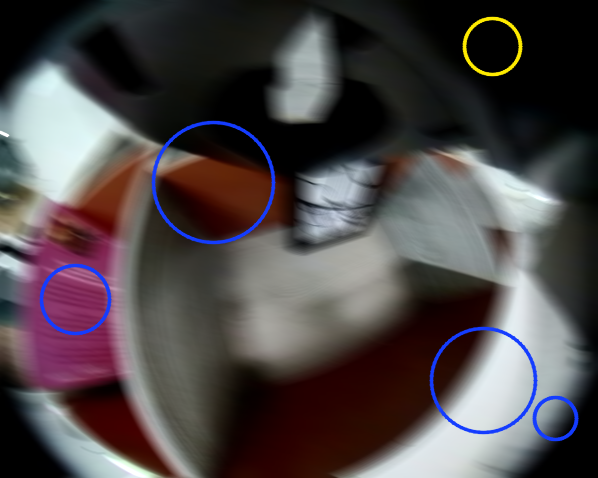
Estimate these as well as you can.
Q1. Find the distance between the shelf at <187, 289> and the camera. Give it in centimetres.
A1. 9.7 centimeters.

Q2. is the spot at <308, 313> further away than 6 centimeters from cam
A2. Yes.

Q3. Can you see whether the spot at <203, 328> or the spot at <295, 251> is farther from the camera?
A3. The spot at <295, 251>.

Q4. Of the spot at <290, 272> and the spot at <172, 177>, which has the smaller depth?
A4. The spot at <172, 177>.

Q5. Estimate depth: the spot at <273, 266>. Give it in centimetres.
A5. 17.8 centimeters.

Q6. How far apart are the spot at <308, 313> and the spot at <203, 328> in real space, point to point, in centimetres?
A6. 11.0 centimeters.

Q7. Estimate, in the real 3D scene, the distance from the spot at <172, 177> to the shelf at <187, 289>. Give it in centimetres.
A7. 9.3 centimeters.

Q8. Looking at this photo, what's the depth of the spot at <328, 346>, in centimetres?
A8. 13.8 centimeters.

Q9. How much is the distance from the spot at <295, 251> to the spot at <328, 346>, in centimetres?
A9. 12.3 centimeters.

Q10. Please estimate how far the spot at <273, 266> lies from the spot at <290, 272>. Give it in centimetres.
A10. 2.4 centimeters.

